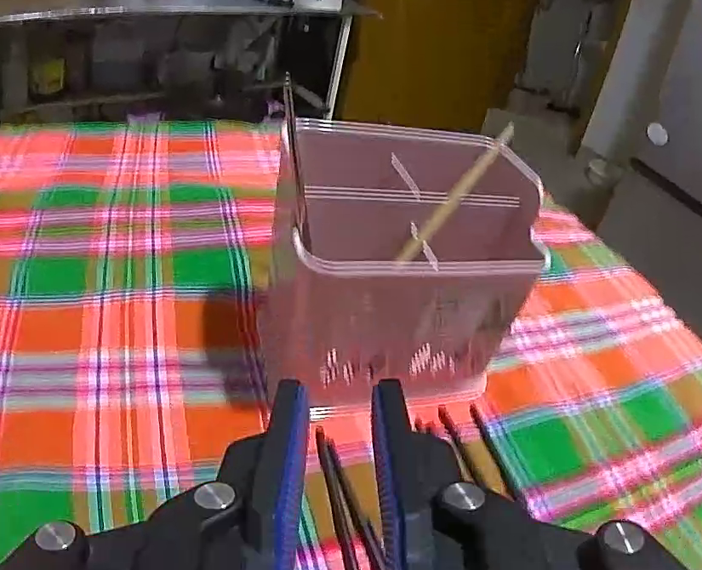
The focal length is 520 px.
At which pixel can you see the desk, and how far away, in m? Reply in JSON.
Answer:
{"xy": [28, 312], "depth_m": 0.301}

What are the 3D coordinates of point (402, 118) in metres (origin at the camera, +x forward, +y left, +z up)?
(1.905, -0.198, 0.627)

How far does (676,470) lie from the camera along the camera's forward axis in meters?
0.311

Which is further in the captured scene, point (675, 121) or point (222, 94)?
point (222, 94)

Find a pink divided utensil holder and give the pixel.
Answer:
[402,261]

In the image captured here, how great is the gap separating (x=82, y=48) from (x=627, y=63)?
2810 mm

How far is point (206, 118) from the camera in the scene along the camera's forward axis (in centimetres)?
142.1

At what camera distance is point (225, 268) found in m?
0.377

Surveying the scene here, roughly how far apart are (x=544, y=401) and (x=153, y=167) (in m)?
0.420

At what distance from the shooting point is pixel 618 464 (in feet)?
1.015

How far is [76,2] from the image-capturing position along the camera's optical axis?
1.036 meters

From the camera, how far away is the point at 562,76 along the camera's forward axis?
3.672 meters

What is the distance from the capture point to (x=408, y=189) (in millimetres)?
297

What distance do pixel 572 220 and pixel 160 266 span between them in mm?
444

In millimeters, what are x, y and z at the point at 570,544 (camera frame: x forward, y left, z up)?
(70, -35, -41)

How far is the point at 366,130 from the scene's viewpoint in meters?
0.303

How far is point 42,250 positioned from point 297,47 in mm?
1545

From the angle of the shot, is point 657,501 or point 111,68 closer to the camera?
point 657,501

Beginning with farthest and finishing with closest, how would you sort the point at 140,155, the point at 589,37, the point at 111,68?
1. the point at 589,37
2. the point at 111,68
3. the point at 140,155
